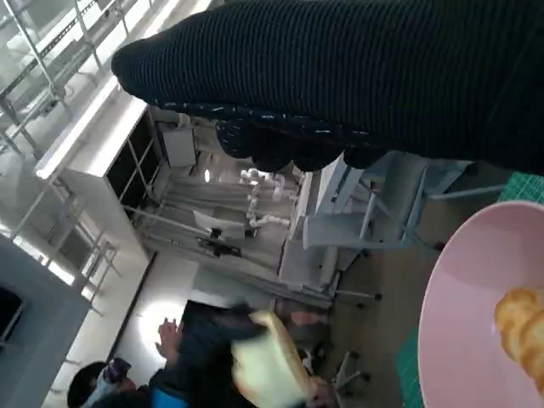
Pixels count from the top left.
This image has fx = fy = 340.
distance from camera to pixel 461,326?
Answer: ~32.9 cm
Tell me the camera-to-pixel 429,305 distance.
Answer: ~33.7 cm
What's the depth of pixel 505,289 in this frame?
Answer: ~31.7 cm
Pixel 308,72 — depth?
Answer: ~9.6 cm
